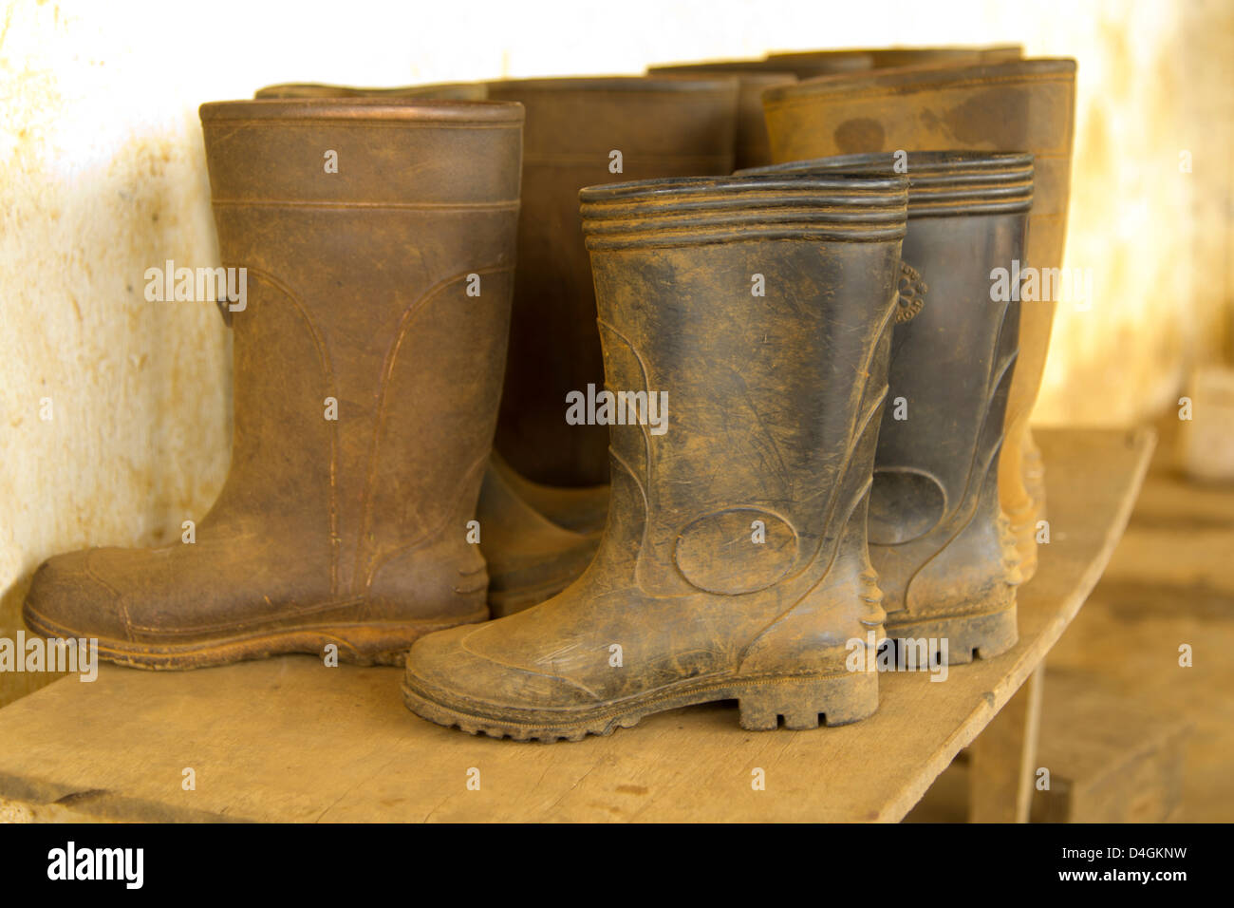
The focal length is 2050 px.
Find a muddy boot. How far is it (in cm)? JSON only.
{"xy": [331, 395], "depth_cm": 130.5}
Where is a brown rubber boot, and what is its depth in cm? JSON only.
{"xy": [715, 468], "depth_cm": 118.6}
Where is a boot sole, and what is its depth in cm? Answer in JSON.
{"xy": [747, 690], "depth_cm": 120.1}
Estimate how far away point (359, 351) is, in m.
1.30
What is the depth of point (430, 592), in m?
1.33
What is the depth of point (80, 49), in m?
1.36
